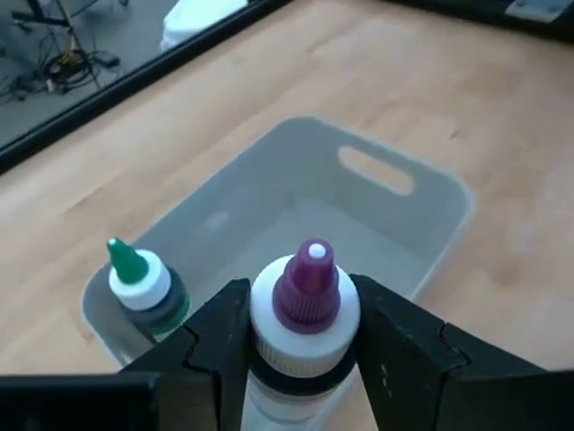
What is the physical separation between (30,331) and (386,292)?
29.7cm

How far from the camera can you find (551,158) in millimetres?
338

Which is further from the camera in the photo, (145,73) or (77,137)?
(145,73)

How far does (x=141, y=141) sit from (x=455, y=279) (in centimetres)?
33.1

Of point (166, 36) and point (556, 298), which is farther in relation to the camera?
point (166, 36)

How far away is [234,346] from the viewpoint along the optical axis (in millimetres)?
74

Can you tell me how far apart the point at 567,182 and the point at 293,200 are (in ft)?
0.713

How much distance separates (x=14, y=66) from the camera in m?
2.417

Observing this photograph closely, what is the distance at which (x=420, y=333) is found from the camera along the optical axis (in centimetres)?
7.3

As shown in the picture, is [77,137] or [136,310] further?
[77,137]

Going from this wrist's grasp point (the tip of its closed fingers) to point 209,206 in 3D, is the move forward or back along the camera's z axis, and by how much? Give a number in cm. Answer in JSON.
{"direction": "forward", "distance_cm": 14.5}

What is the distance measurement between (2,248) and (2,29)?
2867 mm

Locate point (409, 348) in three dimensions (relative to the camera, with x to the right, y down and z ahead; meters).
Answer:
(0.022, 0.024, 0.071)

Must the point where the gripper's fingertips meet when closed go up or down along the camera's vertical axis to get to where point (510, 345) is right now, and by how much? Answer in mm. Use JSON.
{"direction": "down", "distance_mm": 59}

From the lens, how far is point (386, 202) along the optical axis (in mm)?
271

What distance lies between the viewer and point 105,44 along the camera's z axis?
244.7cm

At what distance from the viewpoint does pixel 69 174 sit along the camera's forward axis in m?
0.392

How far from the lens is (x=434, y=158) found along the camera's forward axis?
1.152 feet

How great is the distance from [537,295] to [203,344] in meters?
0.268

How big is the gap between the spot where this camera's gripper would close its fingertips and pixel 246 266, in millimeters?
189

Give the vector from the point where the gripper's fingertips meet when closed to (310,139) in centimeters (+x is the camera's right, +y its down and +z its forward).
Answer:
(1.4, -7.4, 16.8)

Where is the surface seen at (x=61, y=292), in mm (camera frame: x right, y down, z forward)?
(-183, 63, 300)

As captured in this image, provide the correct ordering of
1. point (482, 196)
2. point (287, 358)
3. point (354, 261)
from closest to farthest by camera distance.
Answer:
point (287, 358), point (354, 261), point (482, 196)

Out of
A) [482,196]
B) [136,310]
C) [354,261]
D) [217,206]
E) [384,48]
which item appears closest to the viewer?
[136,310]

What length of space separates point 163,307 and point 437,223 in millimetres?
171

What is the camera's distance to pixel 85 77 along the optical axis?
2244 millimetres

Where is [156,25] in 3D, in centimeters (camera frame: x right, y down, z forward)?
(-87.9, -127.0, 254.0)
